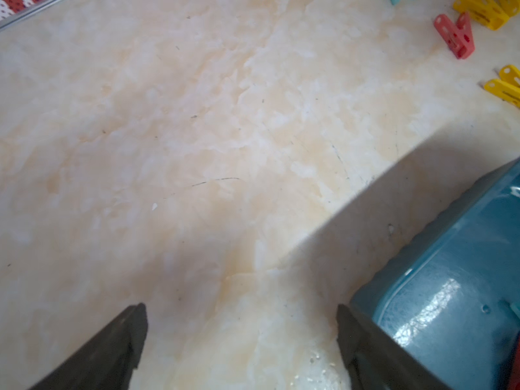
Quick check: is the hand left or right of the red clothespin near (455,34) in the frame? left
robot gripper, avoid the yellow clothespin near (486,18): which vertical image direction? down
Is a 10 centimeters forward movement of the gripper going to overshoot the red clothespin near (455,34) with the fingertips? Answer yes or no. no
